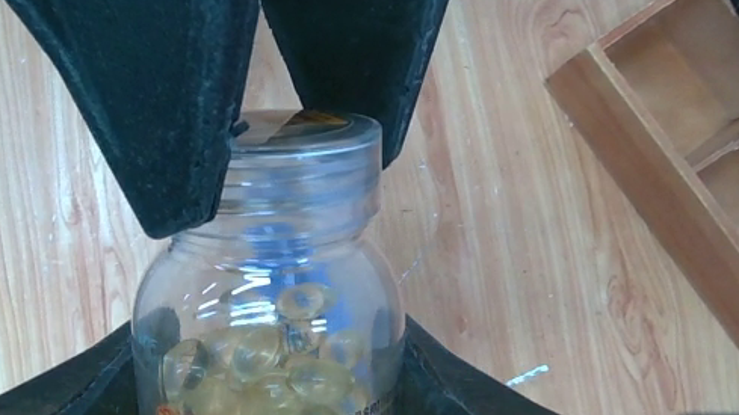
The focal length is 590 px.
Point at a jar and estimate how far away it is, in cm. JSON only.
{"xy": [268, 320], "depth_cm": 9.2}
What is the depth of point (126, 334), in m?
0.120
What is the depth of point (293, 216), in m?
0.090
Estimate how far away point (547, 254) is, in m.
0.343
